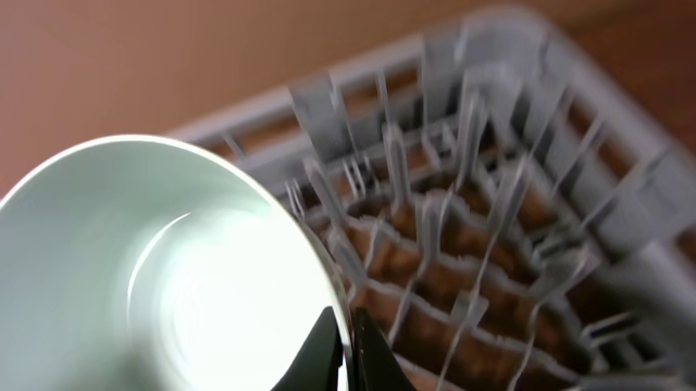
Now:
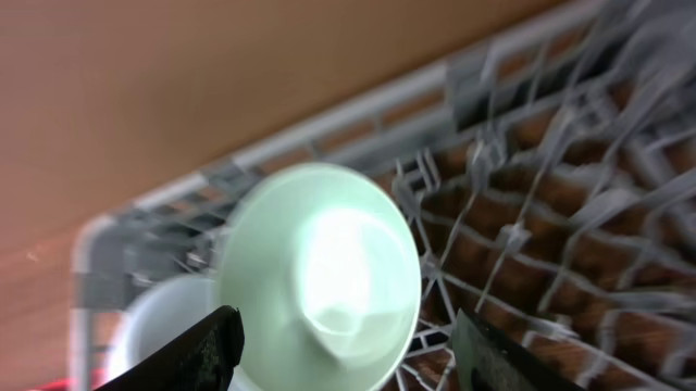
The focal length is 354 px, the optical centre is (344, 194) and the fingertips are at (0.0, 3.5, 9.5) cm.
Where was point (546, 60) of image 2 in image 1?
[388, 94]
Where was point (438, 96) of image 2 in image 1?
[291, 121]
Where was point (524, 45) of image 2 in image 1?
[359, 77]
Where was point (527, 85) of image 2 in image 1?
[383, 118]
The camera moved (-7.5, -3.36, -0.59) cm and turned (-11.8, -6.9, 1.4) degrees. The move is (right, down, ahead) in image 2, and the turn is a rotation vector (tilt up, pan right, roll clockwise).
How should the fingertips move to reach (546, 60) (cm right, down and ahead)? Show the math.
Same point in image 1: (388, 94)
Lens distortion: small
With the camera's turn undone = (388, 94) rotated by (11.8, 6.9, -1.4) degrees = (434, 4)
Parallax in x = 434 - 546 = -112 px
Pixels from centre = 434 - 344 = 90 px
Depth = (focal length * move right - pixels from centre * move ahead) / parallax = (354 * (-7.5) - 90 * (-0.59)) / (-112) = (-2655 - (-53.1)) / (-112) = -2601.9 / (-112) = 23.2 cm
Right of the camera = (x - centre x) * depth / focal length = (546 - 344) * 23.2 / 354 = 13.2 cm
Down from the camera = (y - centre y) * depth / focal length = (60 - 194) * 23.2 / 354 = -8.8 cm
Offset = (right, down, depth) - fingertips = (13.2, -8.8, 23.2) - (0.0, 3.5, 9.5) = (13.2, -12.3, 13.7) cm
If I closed now, would that point be between the fingertips? no
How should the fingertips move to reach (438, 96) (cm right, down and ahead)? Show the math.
Same point in image 1: (291, 121)
Lens distortion: small
With the camera's turn undone = (291, 121) rotated by (11.8, 6.9, -1.4) degrees = (329, 43)
Parallax in x = 329 - 438 = -109 px
Pixels from centre = 329 - 344 = -15 px
Depth = (focal length * move right - pixels from centre * move ahead) / parallax = (354 * (-7.5) - (-15) * (-0.59)) / (-109) = (-2655 - 8.85) / (-109) = -2663.85 / (-109) = 24.4 cm
Right of the camera = (x - centre x) * depth / focal length = (438 - 344) * 24.4 / 354 = 6.5 cm
Down from the camera = (y - centre y) * depth / focal length = (96 - 194) * 24.4 / 354 = -6.8 cm
Offset = (right, down, depth) - fingertips = (6.5, -6.8, 24.4) - (0.0, 3.5, 9.5) = (6.5, -10.3, 14.9) cm
If I closed now, would that point be between the fingertips? no
